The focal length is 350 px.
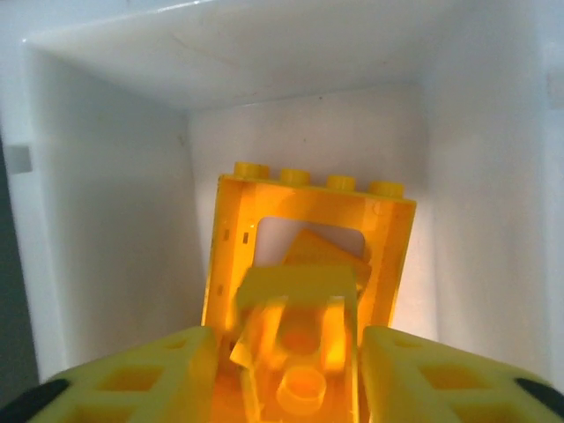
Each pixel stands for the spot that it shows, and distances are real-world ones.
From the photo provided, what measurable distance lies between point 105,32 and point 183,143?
0.071 meters

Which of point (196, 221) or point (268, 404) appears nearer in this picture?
point (268, 404)

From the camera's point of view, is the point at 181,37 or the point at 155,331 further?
the point at 155,331

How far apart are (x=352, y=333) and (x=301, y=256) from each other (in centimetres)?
4.6

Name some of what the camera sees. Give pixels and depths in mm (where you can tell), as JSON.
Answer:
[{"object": "white bin", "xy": [115, 220]}, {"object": "yellow frame brick", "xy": [392, 256], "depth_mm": 122}]

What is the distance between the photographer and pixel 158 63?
95 mm

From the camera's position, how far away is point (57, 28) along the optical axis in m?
0.075

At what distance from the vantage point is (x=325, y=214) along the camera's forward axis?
132mm

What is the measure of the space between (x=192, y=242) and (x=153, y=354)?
7.9 cm

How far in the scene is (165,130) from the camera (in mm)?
132

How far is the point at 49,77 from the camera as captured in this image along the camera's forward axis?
82 millimetres

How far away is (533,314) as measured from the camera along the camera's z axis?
0.258ft

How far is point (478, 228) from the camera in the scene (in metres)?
0.104

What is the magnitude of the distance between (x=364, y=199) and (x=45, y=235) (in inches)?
3.79

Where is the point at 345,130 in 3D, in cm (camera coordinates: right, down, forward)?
(2.6, -3.5, 14.1)

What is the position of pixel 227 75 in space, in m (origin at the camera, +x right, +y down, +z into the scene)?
(-0.018, -0.045, 0.111)

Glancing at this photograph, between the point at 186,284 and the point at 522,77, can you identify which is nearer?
the point at 522,77

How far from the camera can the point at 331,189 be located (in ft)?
0.374
